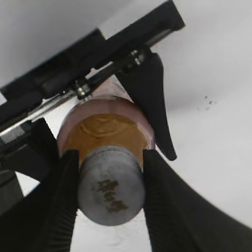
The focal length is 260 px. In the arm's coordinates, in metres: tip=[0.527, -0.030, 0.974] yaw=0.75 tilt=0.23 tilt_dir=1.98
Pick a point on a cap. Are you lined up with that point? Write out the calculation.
Cap: at (109, 193)
Going straight down, the gripper lands at: (112, 170)
Gap right in the image ≈ -0.004 m
Gap up in the image ≈ 0.001 m
Image right, in the arm's axes = (cos(yaw), sin(yaw)) = (cos(0.75), sin(0.75)) = (0.732, 0.682)
Image up, in the arm's axes = (-sin(yaw), cos(yaw)) = (-0.682, 0.732)
Move = gap right × image right + gap up × image up = -0.004 × (0.732, 0.682) + 0.001 × (-0.682, 0.732) = (-0.004, -0.002) m
Goal = tip + move = (0.527, -0.030) + (-0.004, -0.002) = (0.523, -0.032) m
Distance to move = √((-0.004)² + (-0.002)²) = 0.004 m
Lined up (within 0.02 m)? 0.004 < 0.02, so yes
